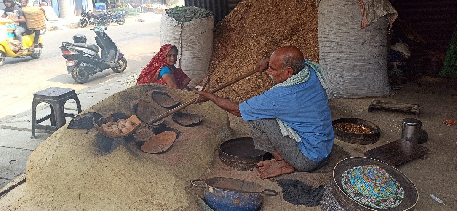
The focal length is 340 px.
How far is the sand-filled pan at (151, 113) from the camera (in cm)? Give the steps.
Edges: (137, 103), (159, 125)
Physical size ≈ 26.9 cm
Apparent size = √((159 − 137)² + (125 − 103)²) = 31 px
Depth = focal length × physical size / apparent size = 340 × 26.9 / 31 = 295.0 cm
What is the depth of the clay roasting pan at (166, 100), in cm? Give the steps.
Edges: (152, 93), (176, 106)
Physical size ≈ 25.9 cm
Apparent size = √((176 − 152)² + (106 − 93)²) = 27 px
Depth = focal length × physical size / apparent size = 340 × 25.9 / 27 = 326.1 cm
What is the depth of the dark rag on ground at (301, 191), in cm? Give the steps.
Edges: (277, 183), (323, 192)
Physical size ≈ 31.0 cm
Apparent size = √((323 − 277)² + (192 − 183)²) = 47 px
Depth = focal length × physical size / apparent size = 340 × 31.0 / 47 = 224.3 cm
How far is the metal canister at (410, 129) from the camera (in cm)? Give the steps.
Edges: (411, 118), (411, 142)
Physical size ≈ 21.8 cm
Apparent size = 142 − 118 = 24 px
Depth = focal length × physical size / apparent size = 340 × 21.8 / 24 = 308.8 cm
